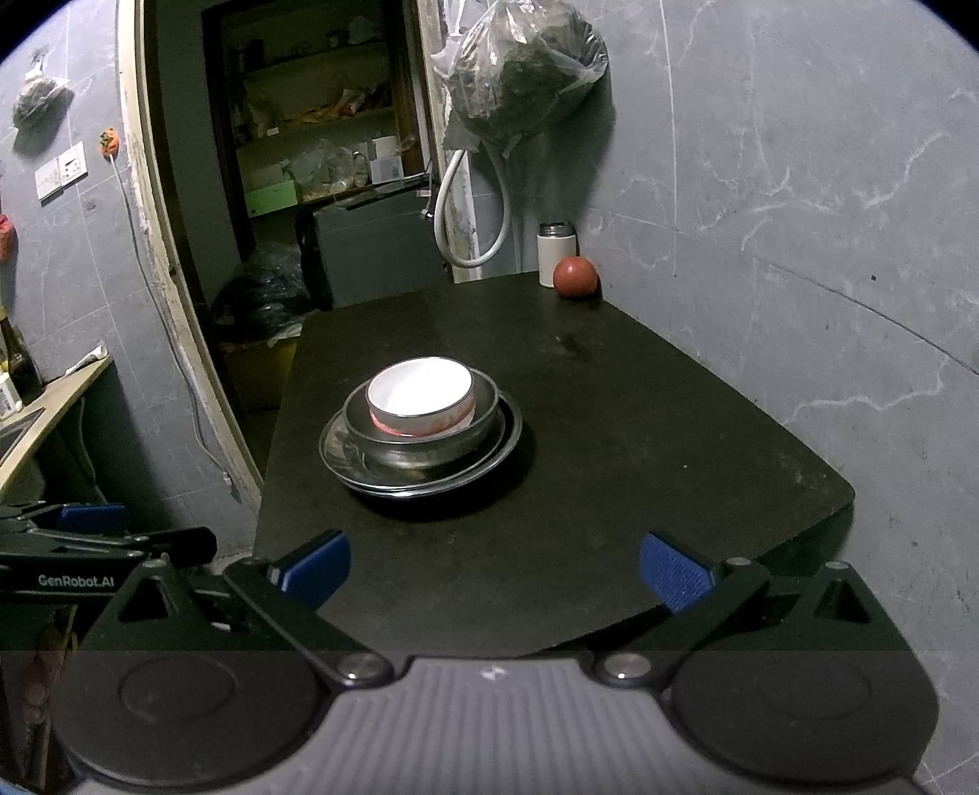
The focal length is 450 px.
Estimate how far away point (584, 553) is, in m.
0.296
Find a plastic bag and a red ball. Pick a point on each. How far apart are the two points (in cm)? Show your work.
Plastic bag: pixel (527, 74), depth ≈ 47.2 cm
Red ball: pixel (576, 277), depth ≈ 67.6 cm
Gap in the image plane ≈ 25.2 cm
Depth gap = 67.6 - 47.2 = 20.4 cm
Distance = √(gap in the image plane² + depth gap²) = √(25.2² + 20.4²) = 32.4 cm
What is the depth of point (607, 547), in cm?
29.8
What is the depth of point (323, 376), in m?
0.563
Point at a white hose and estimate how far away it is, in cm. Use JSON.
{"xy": [440, 216], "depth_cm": 86.1}
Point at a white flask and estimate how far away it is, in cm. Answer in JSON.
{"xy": [555, 254], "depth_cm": 73.2}
